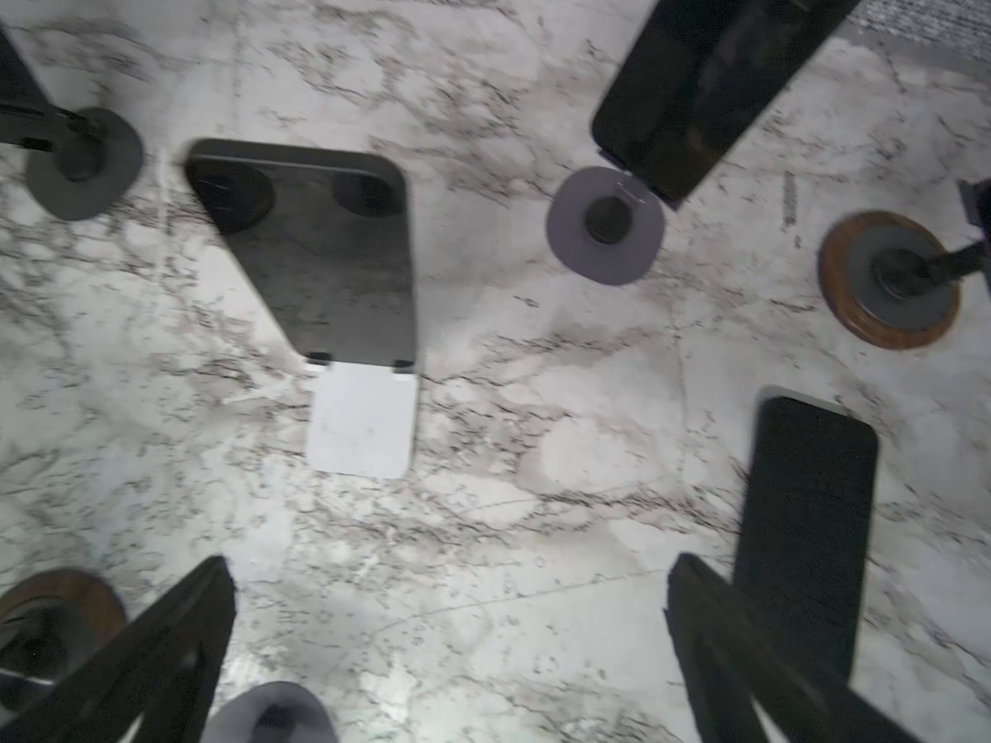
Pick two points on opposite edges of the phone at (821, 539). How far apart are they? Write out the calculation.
Actual span: about 7.5 cm
Opposite edges: (740, 527), (867, 546)
Span in pixels = sqrt((867 - 740)^2 + (546 - 527)^2) = 128 px
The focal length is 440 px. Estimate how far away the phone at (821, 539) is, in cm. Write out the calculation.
Distance = focal length * actual span / span in pixels = 440 * 7.5 / 128 = 25.8 cm
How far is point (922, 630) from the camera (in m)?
0.263
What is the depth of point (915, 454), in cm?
28.5
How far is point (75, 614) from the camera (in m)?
0.254
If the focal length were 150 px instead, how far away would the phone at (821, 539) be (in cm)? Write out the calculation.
Distance = focal length * actual span / span in pixels = 150 * 7.5 / 128 = 8.8 cm
